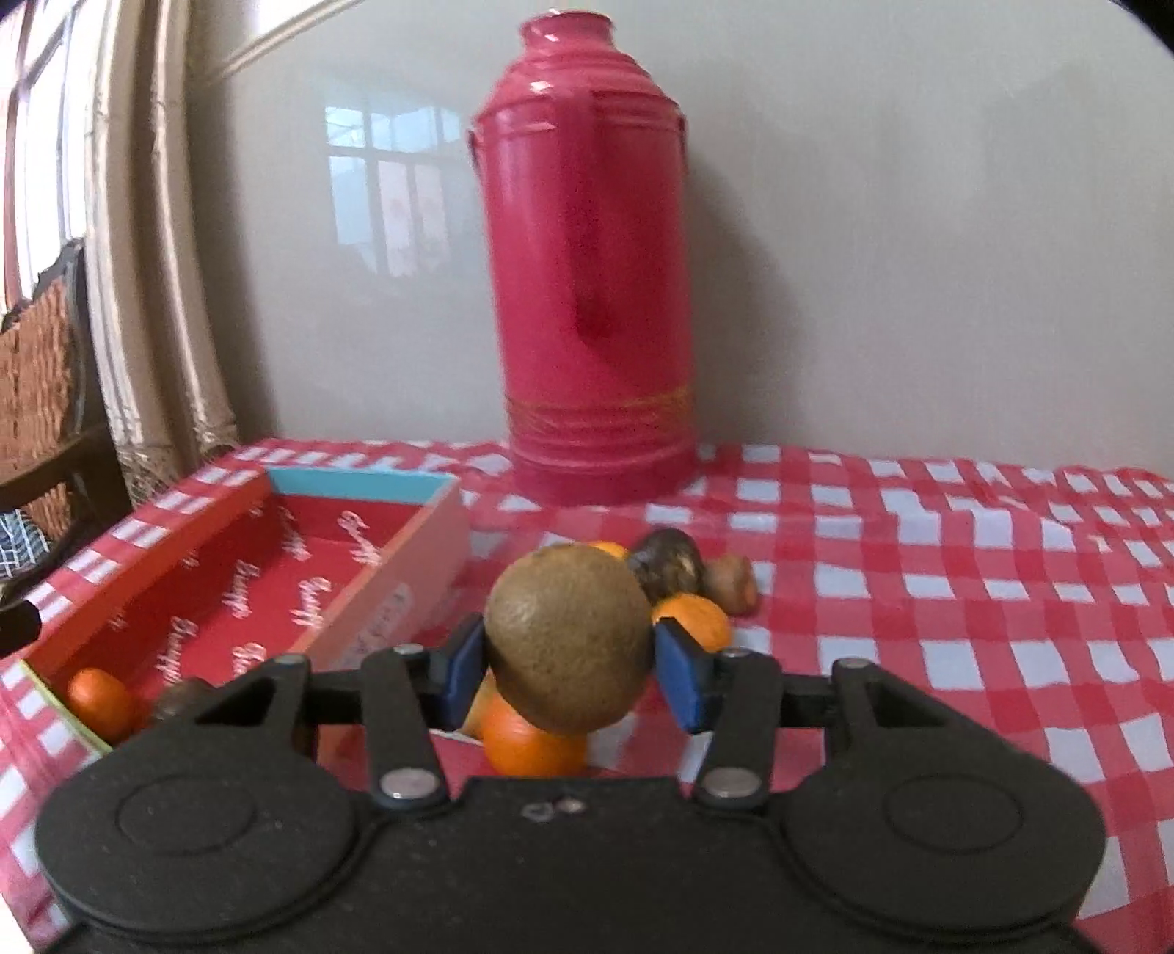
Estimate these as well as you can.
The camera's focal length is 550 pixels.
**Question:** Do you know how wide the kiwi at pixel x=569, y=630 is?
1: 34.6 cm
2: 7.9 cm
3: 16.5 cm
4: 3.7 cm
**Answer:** 4: 3.7 cm

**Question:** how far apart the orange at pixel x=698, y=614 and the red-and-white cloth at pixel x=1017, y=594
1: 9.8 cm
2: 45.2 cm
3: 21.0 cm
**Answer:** 3: 21.0 cm

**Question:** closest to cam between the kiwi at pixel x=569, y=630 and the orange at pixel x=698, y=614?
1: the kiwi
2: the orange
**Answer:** 1: the kiwi

